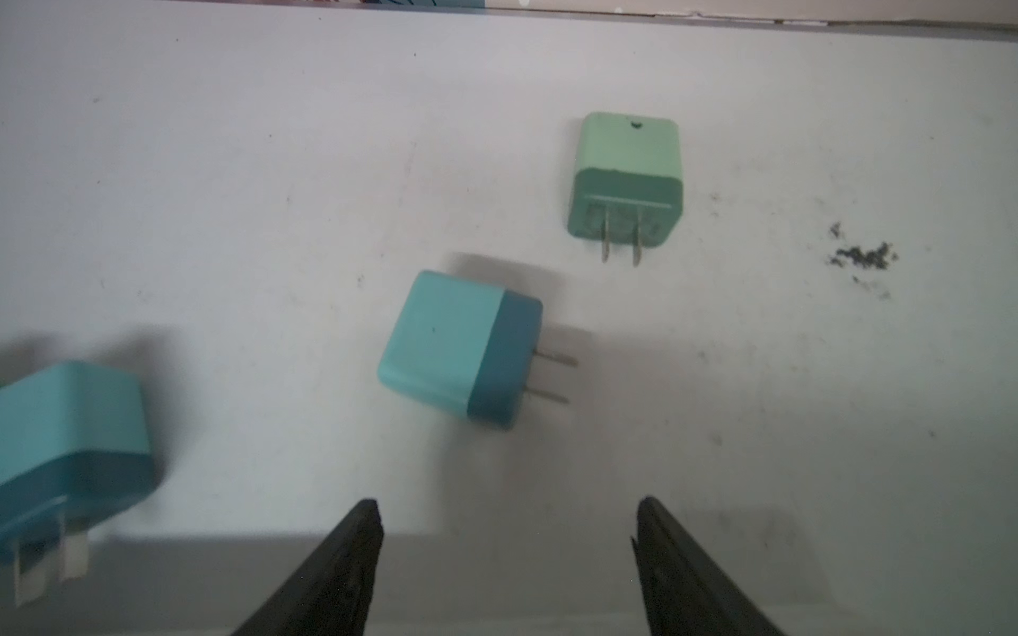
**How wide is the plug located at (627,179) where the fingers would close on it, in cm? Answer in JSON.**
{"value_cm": 4.0}

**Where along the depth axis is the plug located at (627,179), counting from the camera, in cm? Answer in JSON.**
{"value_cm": 13.5}

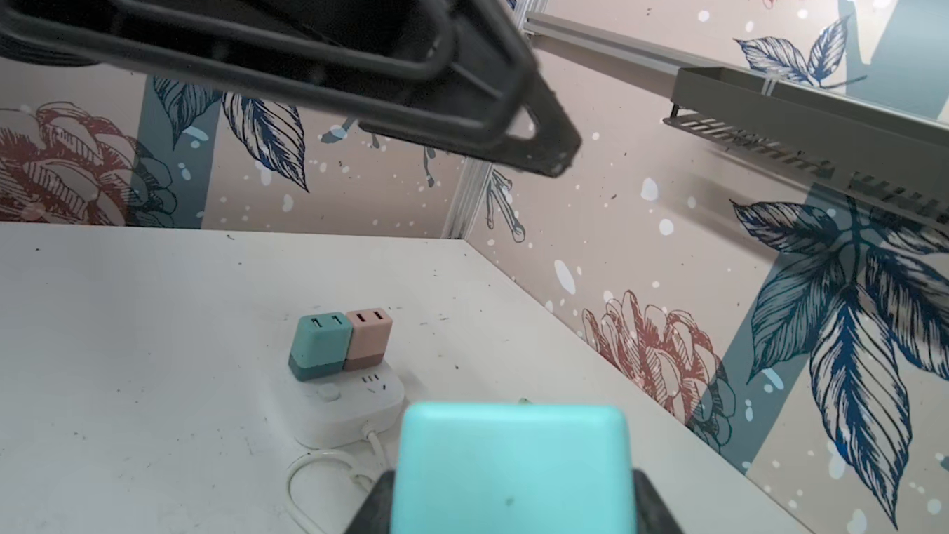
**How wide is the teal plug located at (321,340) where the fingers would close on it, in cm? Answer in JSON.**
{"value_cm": 4.6}

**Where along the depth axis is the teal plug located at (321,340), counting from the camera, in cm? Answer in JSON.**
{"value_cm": 39.5}

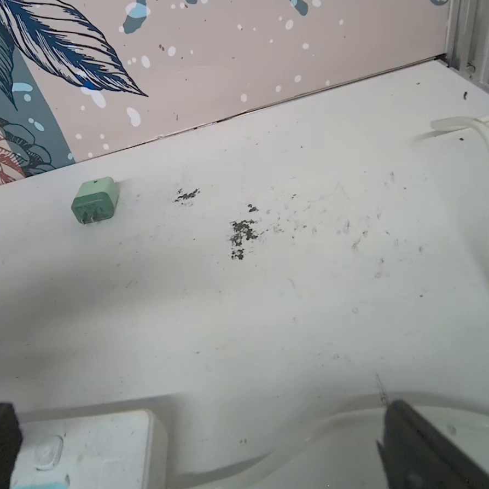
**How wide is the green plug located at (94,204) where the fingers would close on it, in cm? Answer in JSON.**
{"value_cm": 5.1}

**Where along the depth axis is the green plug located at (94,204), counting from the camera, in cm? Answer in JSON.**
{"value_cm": 40.0}

